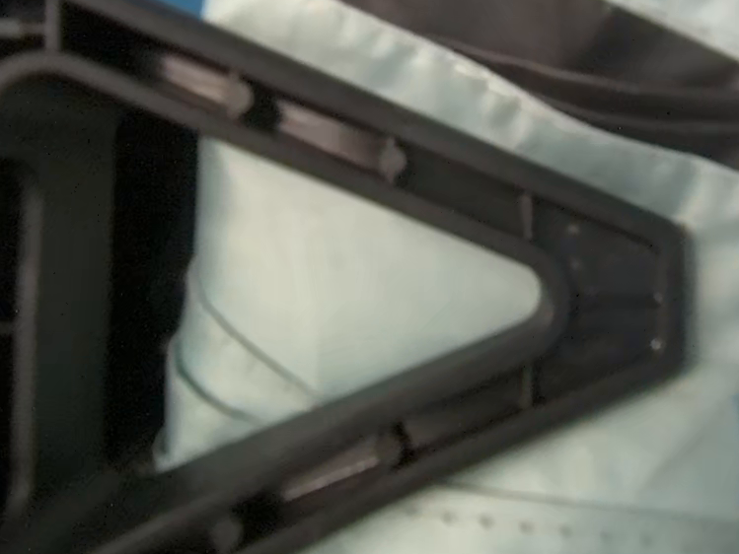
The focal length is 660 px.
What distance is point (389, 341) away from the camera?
2.48 inches

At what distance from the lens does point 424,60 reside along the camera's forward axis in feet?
0.197

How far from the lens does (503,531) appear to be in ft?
0.209

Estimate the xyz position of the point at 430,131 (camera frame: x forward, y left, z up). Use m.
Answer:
(0.058, -0.006, 0.012)

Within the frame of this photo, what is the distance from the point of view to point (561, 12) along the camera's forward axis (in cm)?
5.8

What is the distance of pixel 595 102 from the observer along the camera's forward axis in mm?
59

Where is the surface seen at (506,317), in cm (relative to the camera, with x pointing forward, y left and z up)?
(6.1, -1.3, -0.3)

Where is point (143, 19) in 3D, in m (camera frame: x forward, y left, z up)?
(0.059, 0.020, 0.021)

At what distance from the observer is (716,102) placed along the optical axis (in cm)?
5.8

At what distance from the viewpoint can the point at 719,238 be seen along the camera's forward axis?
5.9cm

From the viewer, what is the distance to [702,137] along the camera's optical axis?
0.058 meters

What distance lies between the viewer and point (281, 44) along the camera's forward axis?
6.2cm
